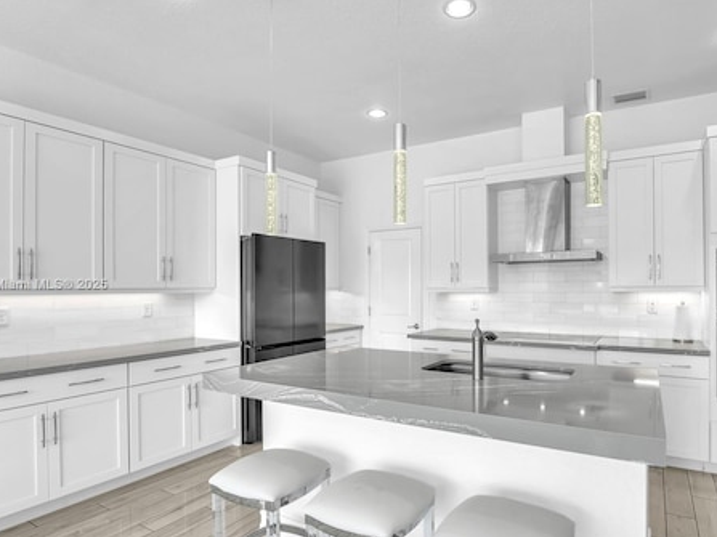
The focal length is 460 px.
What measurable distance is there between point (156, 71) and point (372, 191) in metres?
2.59

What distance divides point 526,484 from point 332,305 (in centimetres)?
427

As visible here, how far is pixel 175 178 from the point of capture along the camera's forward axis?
404 centimetres

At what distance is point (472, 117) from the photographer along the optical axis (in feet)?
14.1

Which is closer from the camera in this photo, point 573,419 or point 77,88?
point 573,419

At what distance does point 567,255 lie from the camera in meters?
3.82

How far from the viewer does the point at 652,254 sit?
11.4 ft

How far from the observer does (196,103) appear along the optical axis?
4238 millimetres

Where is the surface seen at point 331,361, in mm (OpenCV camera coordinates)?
(-133, 507, 2519)

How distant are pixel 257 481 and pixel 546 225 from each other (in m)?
3.27

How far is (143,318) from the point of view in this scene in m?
4.12

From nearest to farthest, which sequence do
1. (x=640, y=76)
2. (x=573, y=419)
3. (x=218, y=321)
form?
1. (x=573, y=419)
2. (x=640, y=76)
3. (x=218, y=321)

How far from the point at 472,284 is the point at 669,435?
81.3 inches

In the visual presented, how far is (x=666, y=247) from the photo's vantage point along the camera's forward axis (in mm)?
3412

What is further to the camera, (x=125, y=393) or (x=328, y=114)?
(x=328, y=114)

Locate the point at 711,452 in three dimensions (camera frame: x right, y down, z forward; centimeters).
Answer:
(256, 134, 300)

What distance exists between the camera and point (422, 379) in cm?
200

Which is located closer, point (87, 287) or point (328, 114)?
point (87, 287)

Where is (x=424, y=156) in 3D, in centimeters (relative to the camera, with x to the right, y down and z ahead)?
(77, -126, 518)

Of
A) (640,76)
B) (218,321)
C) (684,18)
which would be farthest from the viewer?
(218,321)

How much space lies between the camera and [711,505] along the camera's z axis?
2571mm

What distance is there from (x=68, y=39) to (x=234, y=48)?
1.02m

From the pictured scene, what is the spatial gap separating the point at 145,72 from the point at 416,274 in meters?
3.08
